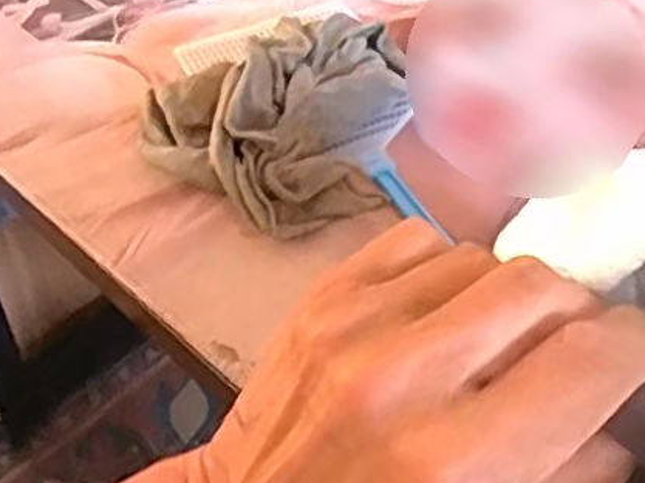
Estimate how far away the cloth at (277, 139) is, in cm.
48.1
